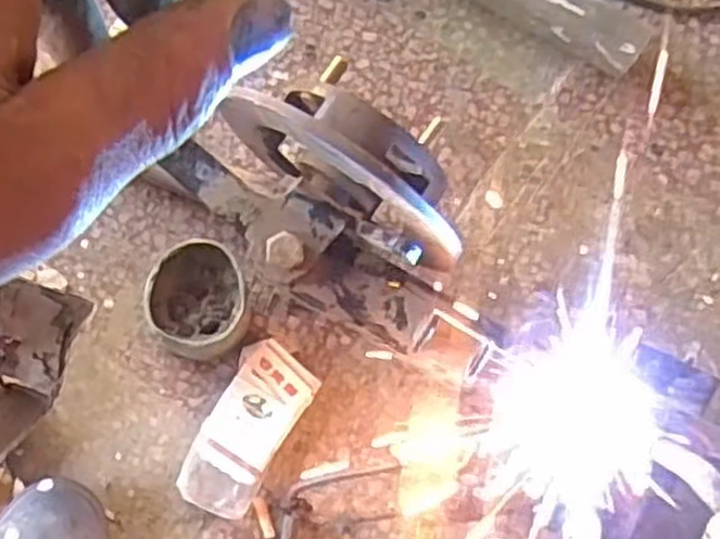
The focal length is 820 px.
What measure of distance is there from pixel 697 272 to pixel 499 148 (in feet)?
0.624

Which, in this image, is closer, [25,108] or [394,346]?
[25,108]

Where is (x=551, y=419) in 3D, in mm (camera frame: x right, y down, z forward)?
(120, 99, 570)

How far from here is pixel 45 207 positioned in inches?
5.46

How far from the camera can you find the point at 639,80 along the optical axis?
2.587 feet

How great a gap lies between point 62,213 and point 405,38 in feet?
2.214

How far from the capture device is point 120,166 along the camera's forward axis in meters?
0.151

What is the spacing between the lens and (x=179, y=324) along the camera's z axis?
650mm

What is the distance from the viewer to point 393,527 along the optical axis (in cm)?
65.3

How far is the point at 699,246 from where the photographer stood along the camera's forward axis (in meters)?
0.757

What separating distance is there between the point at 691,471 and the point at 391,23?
46.9cm

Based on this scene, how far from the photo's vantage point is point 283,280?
566 mm

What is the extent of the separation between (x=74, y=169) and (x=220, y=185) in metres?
0.420

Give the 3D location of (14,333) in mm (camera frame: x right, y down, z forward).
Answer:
(-257, 48, 576)

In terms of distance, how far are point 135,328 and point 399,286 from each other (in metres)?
0.230

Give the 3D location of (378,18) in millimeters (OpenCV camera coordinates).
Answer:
(11, -230, 783)

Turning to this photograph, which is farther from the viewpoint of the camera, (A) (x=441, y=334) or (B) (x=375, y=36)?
(B) (x=375, y=36)

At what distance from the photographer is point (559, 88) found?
0.788 m

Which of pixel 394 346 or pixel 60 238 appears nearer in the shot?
pixel 60 238

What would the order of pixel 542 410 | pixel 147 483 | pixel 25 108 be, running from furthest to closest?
pixel 147 483
pixel 542 410
pixel 25 108

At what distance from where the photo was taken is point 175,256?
2.120ft

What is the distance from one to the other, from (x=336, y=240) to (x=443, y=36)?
0.953ft

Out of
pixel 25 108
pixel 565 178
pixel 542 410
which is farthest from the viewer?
pixel 565 178
